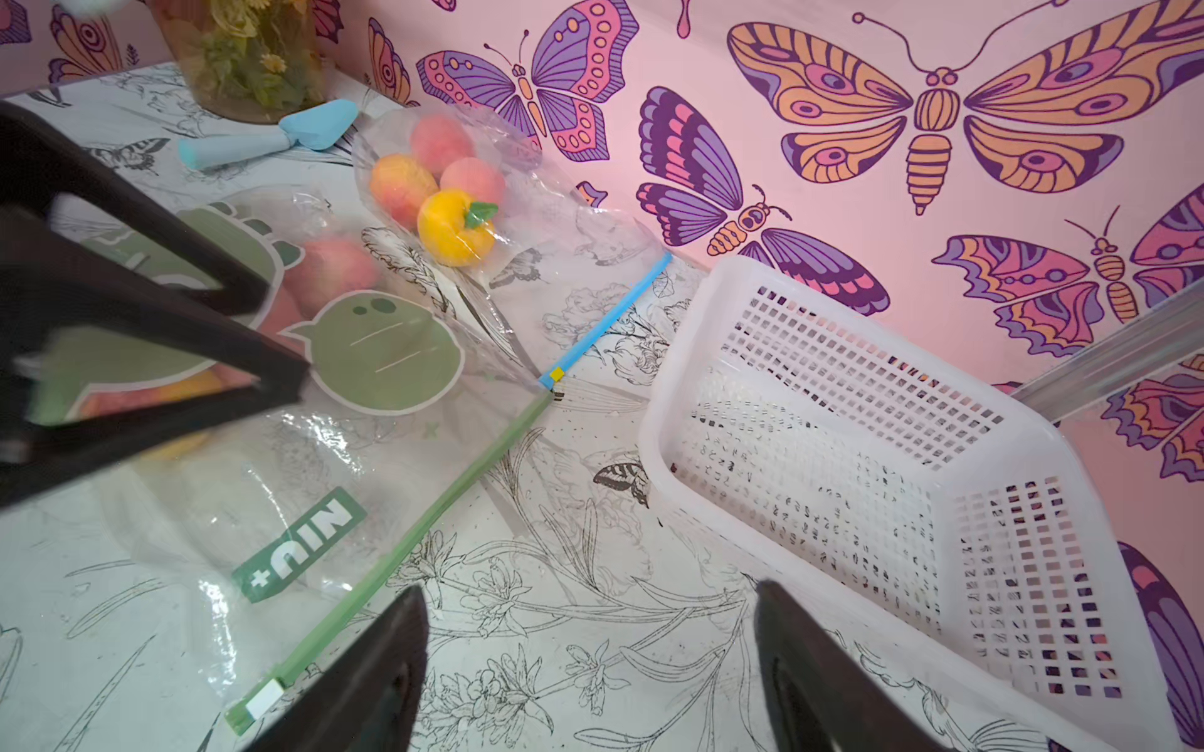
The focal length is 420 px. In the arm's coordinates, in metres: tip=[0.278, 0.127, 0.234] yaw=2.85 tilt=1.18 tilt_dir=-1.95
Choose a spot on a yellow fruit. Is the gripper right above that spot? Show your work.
Yellow fruit: pixel (458, 236)
Where the gripper would land: (513, 701)
Gap right in the picture ≈ -0.103 m
Gap up in the picture ≈ 0.331 m
Picture right, in the arm's axes = (cos(yaw), sin(yaw)) = (cos(2.85), sin(2.85)) = (-0.958, 0.287)
Picture up, in the arm's axes = (-sin(yaw), cos(yaw)) = (-0.287, -0.958)
Move = gap right * picture right + gap up * picture up = -0.103 * (-0.958, 0.287) + 0.331 * (-0.287, -0.958) = (0.004, -0.347) m
New position = tip + move = (0.278, 0.127) + (0.004, -0.347) = (0.282, -0.220) m
Length of the move = sqrt(0.004^2 + (-0.347)^2) = 0.347 m
Lined up (within 0.02 m)? 0.347 >= 0.02, so no
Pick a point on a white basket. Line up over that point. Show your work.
White basket: pixel (821, 442)
Where the gripper would land: (513, 701)
Gap right in the picture ≈ 0.291 m
Gap up in the picture ≈ 0.212 m
Picture right, in the arm's axes = (cos(yaw), sin(yaw)) = (cos(2.85), sin(2.85)) = (-0.958, 0.287)
Picture up, in the arm's axes = (-sin(yaw), cos(yaw)) = (-0.287, -0.958)
Move = gap right * picture right + gap up * picture up = 0.291 * (-0.958, 0.287) + 0.212 * (-0.287, -0.958) = (-0.340, -0.120) m
New position = tip + move = (0.278, 0.127) + (-0.340, -0.120) = (-0.062, 0.007) m
Length of the move = sqrt((-0.340)^2 + (-0.120)^2) = 0.361 m
Lined up before moving (within 0.02 m)? 0.361 >= 0.02, so no
